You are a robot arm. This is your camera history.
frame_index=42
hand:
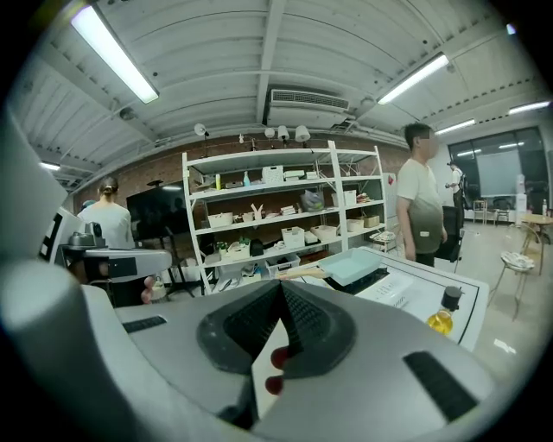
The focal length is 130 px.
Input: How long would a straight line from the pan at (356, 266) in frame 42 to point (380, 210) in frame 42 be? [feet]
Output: 7.6 feet
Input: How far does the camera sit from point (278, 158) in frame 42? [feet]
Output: 5.9 feet
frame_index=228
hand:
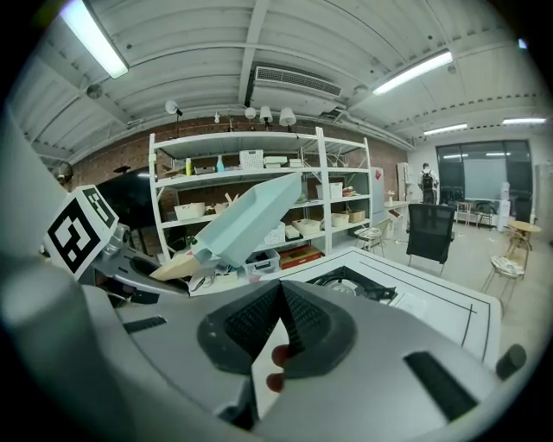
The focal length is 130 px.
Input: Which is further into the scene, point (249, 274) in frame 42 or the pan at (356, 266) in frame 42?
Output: Point (249, 274) in frame 42
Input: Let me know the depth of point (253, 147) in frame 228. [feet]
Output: 5.6 feet
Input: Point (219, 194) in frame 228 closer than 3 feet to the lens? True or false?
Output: False
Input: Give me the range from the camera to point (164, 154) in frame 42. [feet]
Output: 6.2 feet
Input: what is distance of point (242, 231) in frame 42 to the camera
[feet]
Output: 7.2 feet
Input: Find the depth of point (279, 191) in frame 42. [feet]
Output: 7.4 feet
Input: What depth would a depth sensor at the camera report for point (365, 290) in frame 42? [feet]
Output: 1.1 feet
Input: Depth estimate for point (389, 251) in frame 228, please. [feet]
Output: 6.5 feet
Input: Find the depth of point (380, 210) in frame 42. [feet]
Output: 6.9 feet
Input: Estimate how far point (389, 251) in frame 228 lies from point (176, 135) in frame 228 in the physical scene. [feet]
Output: 13.8 feet
